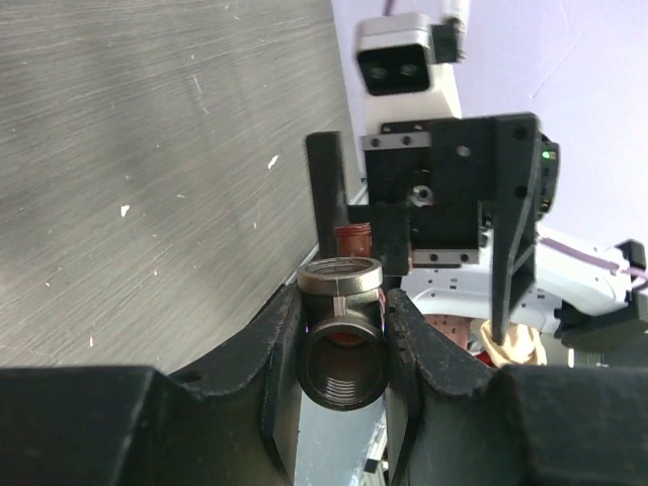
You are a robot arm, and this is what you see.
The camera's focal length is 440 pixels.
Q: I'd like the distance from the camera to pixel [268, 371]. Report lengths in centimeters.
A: 8.4
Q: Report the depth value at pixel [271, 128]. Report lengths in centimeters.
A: 55.8
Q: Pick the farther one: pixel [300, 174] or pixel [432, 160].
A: pixel [300, 174]
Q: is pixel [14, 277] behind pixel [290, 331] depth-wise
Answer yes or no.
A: yes
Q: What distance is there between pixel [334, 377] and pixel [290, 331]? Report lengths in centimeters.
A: 2.4
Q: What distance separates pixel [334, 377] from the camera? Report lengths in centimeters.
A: 12.2
